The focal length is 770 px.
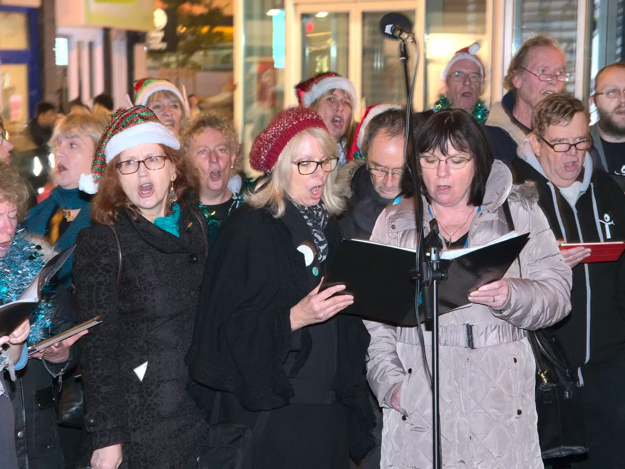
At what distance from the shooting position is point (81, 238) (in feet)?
10.1

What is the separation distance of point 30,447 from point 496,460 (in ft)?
6.16

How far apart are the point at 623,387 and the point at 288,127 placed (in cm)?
235

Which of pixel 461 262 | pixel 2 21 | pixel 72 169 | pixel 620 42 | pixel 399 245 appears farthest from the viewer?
pixel 2 21

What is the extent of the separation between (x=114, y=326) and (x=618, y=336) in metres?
2.62

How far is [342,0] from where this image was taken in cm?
974

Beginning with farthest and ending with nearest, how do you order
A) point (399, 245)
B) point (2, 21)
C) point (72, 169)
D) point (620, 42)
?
point (2, 21) → point (620, 42) → point (72, 169) → point (399, 245)

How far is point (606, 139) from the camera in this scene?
17.4 ft

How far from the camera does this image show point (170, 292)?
3.14 meters

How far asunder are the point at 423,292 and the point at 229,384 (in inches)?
36.3

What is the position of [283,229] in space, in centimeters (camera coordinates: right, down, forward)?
(-11, -2, 312)

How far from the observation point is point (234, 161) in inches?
181

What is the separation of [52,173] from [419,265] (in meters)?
2.80

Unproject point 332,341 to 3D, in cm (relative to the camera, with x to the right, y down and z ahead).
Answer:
(8, 43, 314)

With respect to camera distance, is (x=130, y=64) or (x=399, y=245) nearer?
(x=399, y=245)

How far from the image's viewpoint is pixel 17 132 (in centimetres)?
1000

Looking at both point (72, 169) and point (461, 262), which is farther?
point (72, 169)

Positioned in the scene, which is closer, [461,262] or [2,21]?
[461,262]

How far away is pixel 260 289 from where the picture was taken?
9.85 ft

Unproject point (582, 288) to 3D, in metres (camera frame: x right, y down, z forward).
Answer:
(1.40, 0.28, 4.02)

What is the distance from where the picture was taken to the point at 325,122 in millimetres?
5574

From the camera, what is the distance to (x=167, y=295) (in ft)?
10.2

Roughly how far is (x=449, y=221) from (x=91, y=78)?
8726mm
